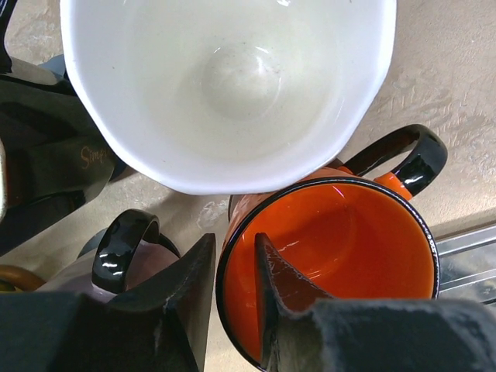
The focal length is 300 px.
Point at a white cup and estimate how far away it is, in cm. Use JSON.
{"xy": [218, 96], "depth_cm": 18.6}
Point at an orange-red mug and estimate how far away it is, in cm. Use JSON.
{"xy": [349, 230], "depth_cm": 17.3}
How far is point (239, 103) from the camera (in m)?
0.188
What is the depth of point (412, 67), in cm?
18.7
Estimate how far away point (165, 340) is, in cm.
6.1
